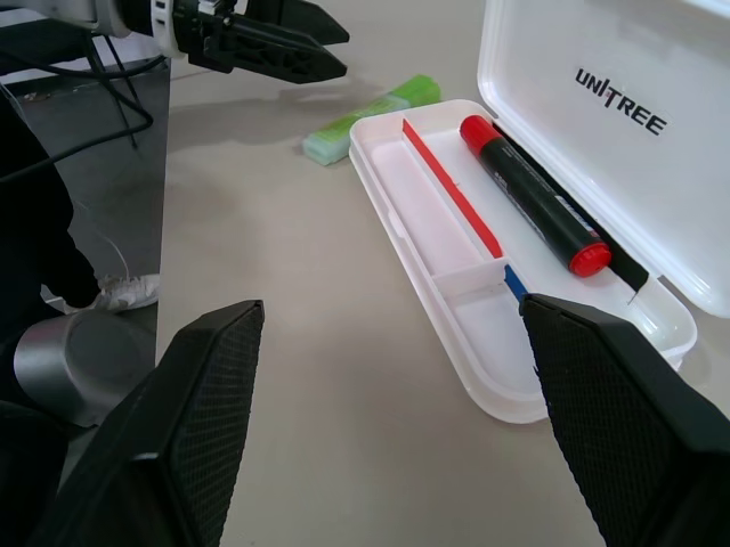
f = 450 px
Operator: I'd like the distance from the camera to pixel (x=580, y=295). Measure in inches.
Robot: 7.6 inches.
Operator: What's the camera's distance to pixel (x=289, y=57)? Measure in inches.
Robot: 10.6 inches.
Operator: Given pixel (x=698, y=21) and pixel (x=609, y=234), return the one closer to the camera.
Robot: Pixel (x=698, y=21).
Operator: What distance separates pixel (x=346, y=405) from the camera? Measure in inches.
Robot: 6.7 inches.
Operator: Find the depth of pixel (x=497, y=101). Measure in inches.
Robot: 10.5 inches.
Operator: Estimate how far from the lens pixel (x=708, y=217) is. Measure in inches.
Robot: 6.2 inches.
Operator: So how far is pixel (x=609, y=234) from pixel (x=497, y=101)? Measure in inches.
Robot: 4.5 inches.
